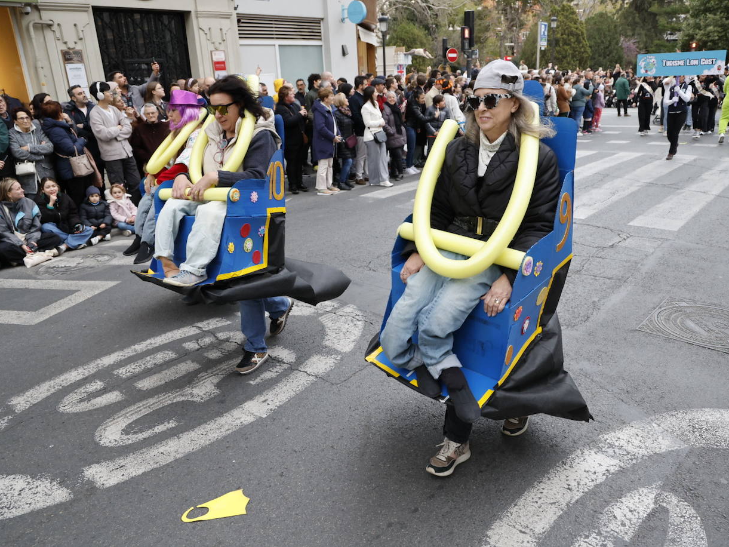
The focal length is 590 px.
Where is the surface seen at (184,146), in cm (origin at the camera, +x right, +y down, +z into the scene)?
(-153, -108, 503)

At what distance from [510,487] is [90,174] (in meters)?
8.17

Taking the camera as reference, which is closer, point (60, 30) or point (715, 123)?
point (60, 30)

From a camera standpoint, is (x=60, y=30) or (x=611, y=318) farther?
(x=60, y=30)

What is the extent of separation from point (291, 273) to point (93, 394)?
1639mm

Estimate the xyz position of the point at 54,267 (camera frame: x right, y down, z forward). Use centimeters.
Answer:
(-387, -8, 743)

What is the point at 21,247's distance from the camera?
24.7 feet

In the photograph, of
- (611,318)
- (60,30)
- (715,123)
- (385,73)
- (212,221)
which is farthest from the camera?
(385,73)

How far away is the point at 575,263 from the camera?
259 inches

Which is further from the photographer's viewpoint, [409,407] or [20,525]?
[409,407]

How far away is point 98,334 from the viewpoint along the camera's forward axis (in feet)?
17.3

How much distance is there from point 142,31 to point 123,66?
46.2 inches

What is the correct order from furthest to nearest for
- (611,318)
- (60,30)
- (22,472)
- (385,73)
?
(385,73) > (60,30) > (611,318) > (22,472)

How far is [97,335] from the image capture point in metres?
5.25

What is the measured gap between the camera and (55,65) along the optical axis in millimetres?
13264

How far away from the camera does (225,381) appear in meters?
4.35

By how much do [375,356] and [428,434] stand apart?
693mm

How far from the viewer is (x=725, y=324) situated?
16.2ft

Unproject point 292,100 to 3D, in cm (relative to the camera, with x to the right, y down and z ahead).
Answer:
(-133, -318, 1085)

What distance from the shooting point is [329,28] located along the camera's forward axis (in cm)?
2035

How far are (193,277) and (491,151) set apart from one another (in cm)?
227

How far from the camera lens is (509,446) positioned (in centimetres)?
345

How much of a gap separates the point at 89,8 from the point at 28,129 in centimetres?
697
